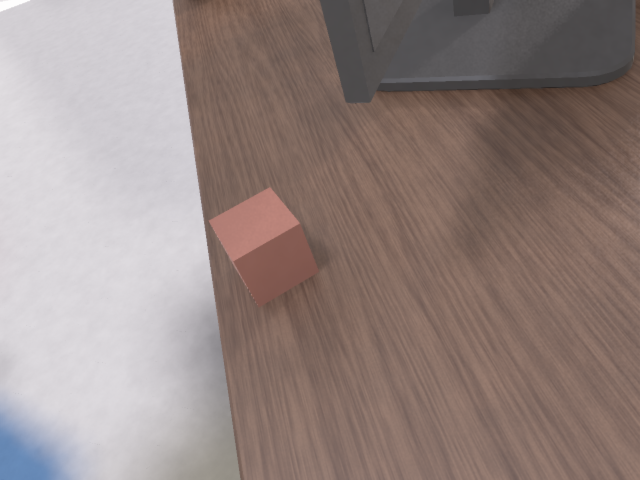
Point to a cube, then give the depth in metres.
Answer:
(265, 245), 0.241 metres

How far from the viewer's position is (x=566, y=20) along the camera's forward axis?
0.349 metres

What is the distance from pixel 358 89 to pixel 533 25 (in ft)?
0.839

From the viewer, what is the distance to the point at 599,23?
1.105ft

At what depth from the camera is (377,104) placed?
1.169 ft

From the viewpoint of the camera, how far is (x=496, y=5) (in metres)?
0.387

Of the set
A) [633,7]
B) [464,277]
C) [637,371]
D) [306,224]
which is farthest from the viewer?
[633,7]

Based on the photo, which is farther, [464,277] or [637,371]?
[464,277]

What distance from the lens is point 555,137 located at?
290mm

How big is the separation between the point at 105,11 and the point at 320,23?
3.629m

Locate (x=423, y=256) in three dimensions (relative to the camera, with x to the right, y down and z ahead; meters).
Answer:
(0.049, 0.008, 0.256)

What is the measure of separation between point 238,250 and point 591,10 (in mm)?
285

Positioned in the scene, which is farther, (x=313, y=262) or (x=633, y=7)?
(x=633, y=7)

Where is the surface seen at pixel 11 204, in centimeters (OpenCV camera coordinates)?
(-122.5, -14.1, 213.1)

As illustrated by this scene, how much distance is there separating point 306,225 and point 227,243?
0.059 metres

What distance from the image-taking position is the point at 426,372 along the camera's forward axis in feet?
0.704

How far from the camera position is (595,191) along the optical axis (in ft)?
0.842

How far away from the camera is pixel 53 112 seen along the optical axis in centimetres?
263.8
